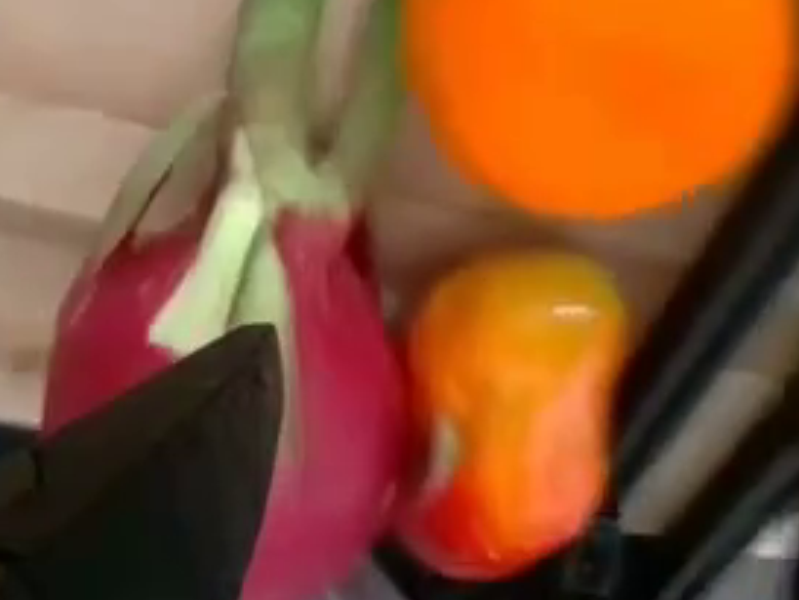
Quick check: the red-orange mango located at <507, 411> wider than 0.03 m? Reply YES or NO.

YES

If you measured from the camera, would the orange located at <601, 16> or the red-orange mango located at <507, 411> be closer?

The orange is closest.

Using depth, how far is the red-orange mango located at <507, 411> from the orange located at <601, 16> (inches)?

It comes to 4.4 in.

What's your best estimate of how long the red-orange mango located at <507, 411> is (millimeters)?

Looks like 89 mm.

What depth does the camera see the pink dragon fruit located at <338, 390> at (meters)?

I'd say 0.215 m.

